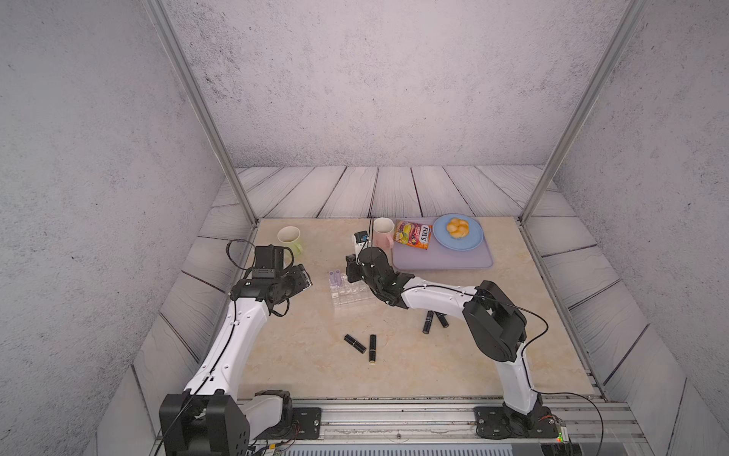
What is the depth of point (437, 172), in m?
1.094
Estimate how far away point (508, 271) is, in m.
1.061
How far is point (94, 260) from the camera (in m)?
0.558
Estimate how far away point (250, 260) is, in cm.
110.8
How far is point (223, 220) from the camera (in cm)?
105.3
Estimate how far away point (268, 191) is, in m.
1.170
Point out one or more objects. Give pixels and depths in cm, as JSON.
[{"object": "aluminium rail", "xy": [369, 420], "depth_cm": 75.9}, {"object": "bread roll", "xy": [458, 228], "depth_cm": 115.1}]
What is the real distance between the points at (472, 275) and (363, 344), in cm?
47.0
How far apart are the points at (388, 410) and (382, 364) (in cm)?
11.8
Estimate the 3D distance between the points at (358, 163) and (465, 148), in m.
0.387
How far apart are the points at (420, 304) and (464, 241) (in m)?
0.567
